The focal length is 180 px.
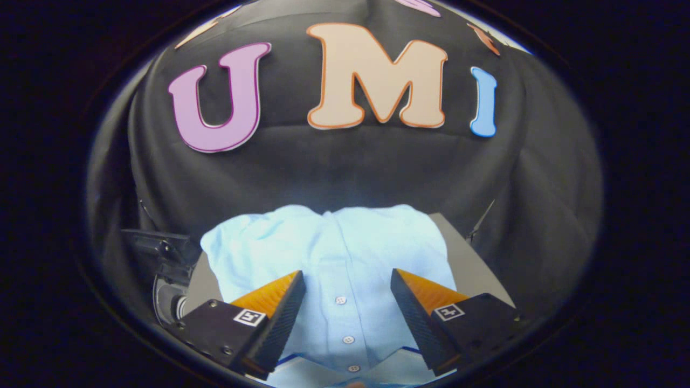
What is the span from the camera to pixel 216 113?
10.65 inches

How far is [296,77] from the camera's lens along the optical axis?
255 mm

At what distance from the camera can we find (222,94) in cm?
24.1

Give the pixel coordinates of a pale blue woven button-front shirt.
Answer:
(334, 253)

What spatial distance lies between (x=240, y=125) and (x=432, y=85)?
0.446 meters

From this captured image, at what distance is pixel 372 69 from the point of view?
0.258 meters

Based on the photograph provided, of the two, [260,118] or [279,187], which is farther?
[279,187]

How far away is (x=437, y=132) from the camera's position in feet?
1.239

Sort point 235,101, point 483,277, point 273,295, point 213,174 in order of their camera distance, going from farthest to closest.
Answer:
point 213,174
point 235,101
point 483,277
point 273,295

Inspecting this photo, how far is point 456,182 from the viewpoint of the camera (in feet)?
1.612

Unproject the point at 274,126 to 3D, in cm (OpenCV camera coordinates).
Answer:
(-16.3, -18.5, 32.5)

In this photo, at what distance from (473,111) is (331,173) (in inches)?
17.58

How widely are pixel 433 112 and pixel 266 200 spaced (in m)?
0.500

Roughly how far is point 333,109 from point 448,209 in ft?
1.689

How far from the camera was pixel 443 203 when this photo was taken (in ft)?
1.747

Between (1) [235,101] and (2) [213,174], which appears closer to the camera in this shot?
(1) [235,101]

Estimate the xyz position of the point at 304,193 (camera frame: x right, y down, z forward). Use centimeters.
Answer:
(-11.6, -2.2, 44.7)

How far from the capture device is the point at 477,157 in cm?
44.1
